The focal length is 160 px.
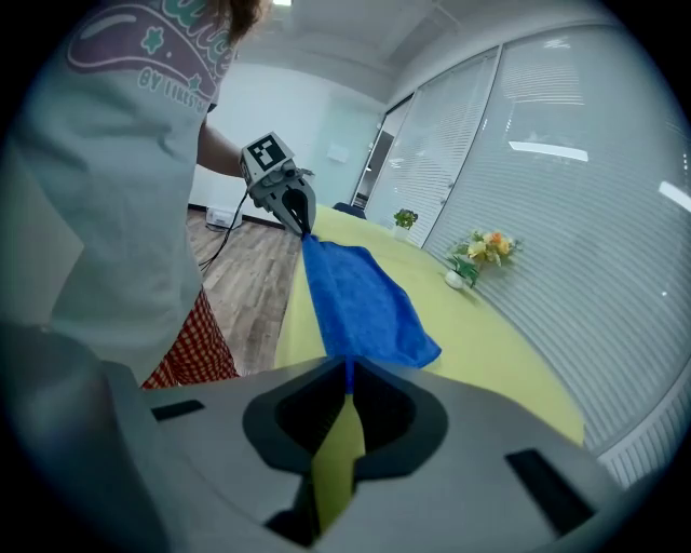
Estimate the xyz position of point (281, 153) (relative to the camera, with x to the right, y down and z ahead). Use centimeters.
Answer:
(-12.1, -22.0, 24.0)

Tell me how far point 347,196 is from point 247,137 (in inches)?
67.64

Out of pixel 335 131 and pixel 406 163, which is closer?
pixel 406 163

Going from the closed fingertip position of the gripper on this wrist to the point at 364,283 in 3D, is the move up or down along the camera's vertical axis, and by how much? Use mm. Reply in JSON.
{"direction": "up", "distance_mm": 43}

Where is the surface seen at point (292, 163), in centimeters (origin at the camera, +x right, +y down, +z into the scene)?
(-10.5, -20.8, 25.7)

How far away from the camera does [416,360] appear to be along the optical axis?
0.144 meters

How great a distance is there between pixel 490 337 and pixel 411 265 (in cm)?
27.8

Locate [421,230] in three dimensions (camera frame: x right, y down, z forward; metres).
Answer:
(0.410, -0.258, 0.857)

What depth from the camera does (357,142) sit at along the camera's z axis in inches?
78.34

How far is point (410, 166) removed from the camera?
1052 mm

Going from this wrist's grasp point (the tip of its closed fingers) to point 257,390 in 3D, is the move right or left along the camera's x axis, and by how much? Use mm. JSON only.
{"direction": "left", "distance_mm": 32}

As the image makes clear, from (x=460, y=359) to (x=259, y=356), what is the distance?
948 millimetres

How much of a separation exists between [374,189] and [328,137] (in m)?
1.213

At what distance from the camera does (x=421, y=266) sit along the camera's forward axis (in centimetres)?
50.1

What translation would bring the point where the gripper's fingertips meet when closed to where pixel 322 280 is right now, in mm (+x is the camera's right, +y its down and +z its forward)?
(-25, -48, 87)

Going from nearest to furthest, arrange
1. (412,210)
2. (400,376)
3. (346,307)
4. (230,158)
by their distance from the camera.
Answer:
(400,376), (346,307), (230,158), (412,210)

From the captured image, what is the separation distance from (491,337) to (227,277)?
5.213 ft

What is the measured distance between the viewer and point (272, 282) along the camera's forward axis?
1359 millimetres

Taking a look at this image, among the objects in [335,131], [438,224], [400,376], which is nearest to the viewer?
[400,376]

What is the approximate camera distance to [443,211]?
73.2cm

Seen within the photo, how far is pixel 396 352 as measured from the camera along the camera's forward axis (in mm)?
146

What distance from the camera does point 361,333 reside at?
15.5 cm

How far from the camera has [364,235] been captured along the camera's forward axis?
55.7 centimetres

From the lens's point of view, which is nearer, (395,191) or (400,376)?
(400,376)

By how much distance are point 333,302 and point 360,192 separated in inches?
104.78

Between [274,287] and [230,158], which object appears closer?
[230,158]

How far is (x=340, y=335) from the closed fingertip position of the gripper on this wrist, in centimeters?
3.3
